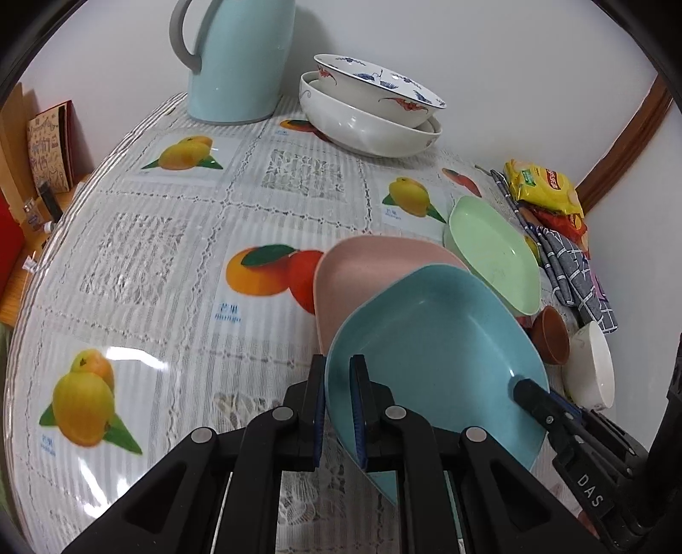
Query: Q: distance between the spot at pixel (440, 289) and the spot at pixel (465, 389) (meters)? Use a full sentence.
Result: The vector from the spot at pixel (440, 289) to the spot at pixel (465, 389) has a length of 0.067 m.
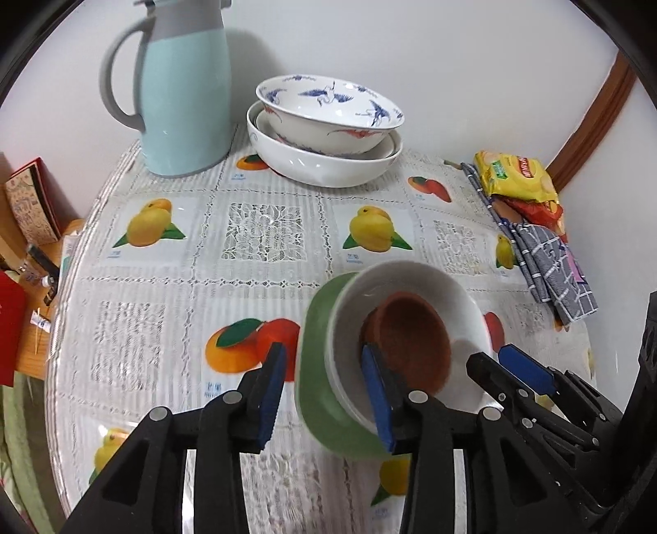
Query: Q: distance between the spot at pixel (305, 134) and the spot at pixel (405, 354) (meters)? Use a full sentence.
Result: The vector from the spot at pixel (305, 134) to the spot at pixel (405, 354) has a length of 0.219 m.
